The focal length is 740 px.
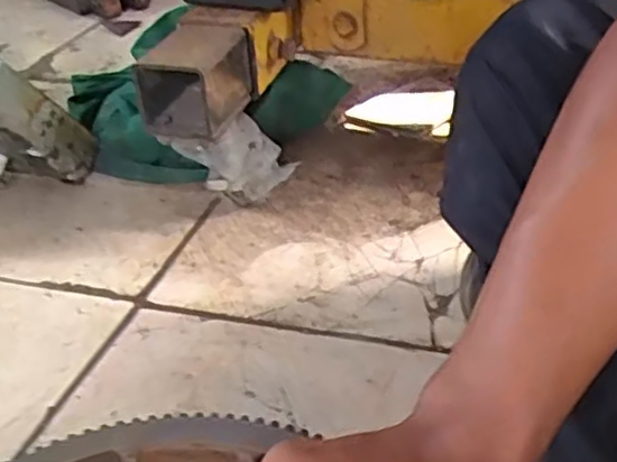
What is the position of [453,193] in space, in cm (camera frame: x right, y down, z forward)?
(9.0, -2.3, 45.9)

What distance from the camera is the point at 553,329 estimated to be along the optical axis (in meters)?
0.32

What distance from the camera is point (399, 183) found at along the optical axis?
739 millimetres

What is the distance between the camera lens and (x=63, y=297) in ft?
2.00

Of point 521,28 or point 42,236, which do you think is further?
point 42,236

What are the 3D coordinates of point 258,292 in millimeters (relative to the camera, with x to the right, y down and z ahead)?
(-41, 50, 607)

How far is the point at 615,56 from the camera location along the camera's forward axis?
342 mm

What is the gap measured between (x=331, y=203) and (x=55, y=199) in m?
0.27

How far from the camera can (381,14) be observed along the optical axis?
0.71 m

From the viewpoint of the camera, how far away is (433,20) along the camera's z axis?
0.69 metres

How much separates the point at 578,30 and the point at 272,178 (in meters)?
0.34

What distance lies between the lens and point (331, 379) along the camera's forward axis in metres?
0.52

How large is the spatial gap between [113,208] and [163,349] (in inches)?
8.77

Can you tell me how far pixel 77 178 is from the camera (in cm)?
75.2

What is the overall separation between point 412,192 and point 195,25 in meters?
0.25

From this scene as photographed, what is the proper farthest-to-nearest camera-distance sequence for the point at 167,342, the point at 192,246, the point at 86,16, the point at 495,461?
1. the point at 86,16
2. the point at 192,246
3. the point at 167,342
4. the point at 495,461

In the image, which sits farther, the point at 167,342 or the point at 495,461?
the point at 167,342

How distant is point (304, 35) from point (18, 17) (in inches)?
24.38

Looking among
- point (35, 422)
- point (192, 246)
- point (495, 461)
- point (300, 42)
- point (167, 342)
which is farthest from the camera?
point (300, 42)

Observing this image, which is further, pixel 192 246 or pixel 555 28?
pixel 192 246

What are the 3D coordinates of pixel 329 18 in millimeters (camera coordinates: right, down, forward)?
(20, -205, 726)

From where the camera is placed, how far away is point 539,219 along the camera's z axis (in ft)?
1.09

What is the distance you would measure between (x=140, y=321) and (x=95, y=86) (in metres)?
0.42
